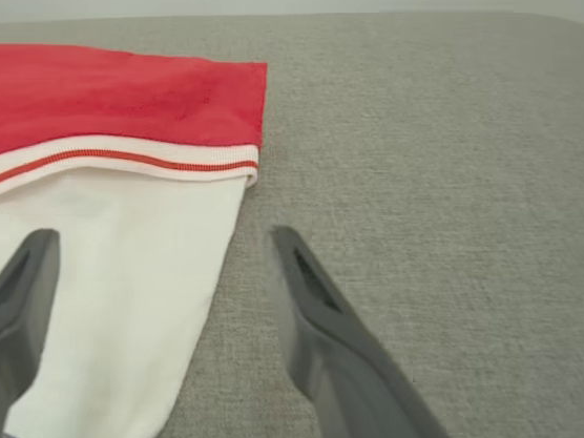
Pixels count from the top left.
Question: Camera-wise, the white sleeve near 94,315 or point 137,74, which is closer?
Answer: white sleeve near 94,315

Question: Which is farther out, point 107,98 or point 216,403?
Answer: point 107,98

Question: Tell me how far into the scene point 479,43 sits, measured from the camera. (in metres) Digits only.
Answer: 0.377

